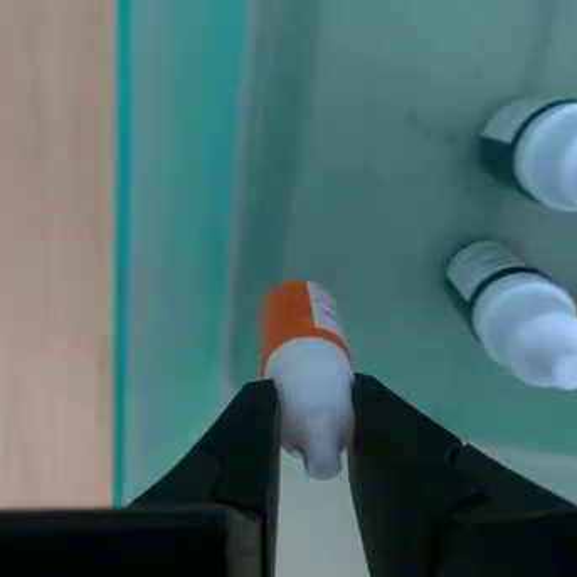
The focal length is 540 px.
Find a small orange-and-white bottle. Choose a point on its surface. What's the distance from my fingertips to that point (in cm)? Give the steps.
Where the fingertips would meet: at (310, 396), depth ~ 10.9 cm
Small orange-and-white bottle: at (307, 362), depth ~ 8.9 cm
Ahead = object depth - fingertip depth = 8.9 - 10.9 = -2.0 cm
Right of the fingertips ~ -0.3 cm
Down from the fingertips ~ -0.9 cm
Total distance = sqrt(ahead**2 + right**2 + down**2) = sqrt((-2.0)**2 + (-0.3)**2 + (-0.9)**2) = 2.2 cm
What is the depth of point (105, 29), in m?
0.111
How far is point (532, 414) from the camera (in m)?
0.137
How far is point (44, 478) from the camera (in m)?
0.158
